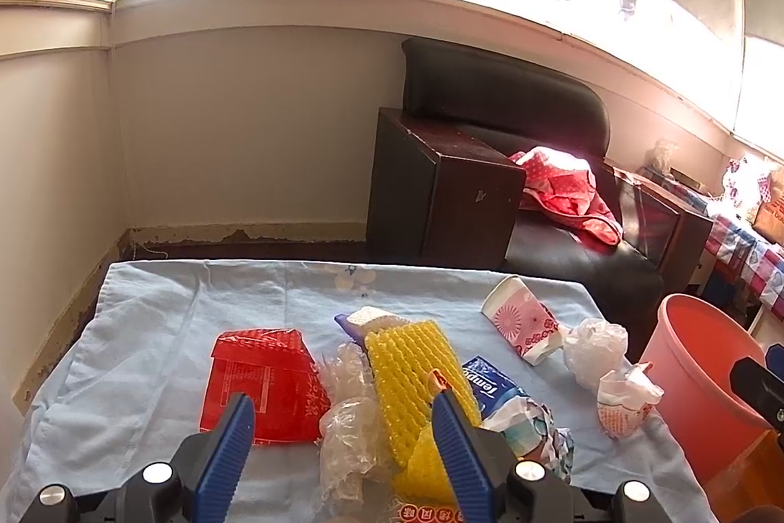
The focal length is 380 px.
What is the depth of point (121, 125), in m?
1.097
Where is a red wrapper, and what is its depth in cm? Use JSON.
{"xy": [263, 364], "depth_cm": 23.9}
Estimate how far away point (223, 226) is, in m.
1.432
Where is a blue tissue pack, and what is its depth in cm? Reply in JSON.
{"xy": [491, 386], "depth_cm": 24.9}
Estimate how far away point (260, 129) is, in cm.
120.6
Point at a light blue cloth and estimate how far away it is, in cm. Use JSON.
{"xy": [119, 403], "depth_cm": 23.6}
